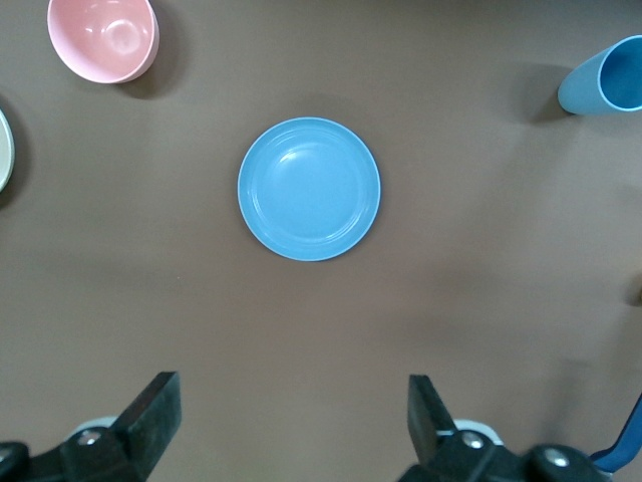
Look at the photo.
As shown by the wrist cam, the gripper reaches the blue plate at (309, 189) in aim by moving up.
